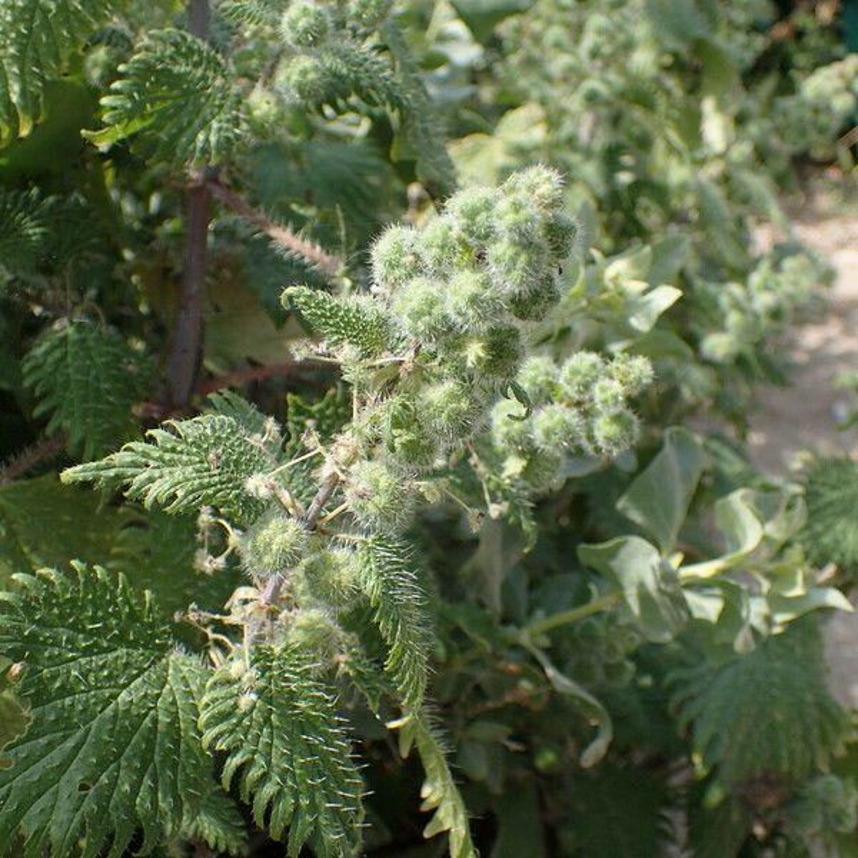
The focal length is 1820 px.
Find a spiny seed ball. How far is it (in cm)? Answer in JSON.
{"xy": [378, 496], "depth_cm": 24.4}
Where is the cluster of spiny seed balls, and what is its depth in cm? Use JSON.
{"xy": [466, 308], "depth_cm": 23.6}
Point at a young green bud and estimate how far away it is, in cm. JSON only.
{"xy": [406, 434], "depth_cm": 24.4}
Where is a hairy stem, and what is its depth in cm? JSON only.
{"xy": [276, 230], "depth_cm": 29.8}
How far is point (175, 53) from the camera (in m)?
0.276
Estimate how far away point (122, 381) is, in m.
0.295
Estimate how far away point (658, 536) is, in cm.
34.8
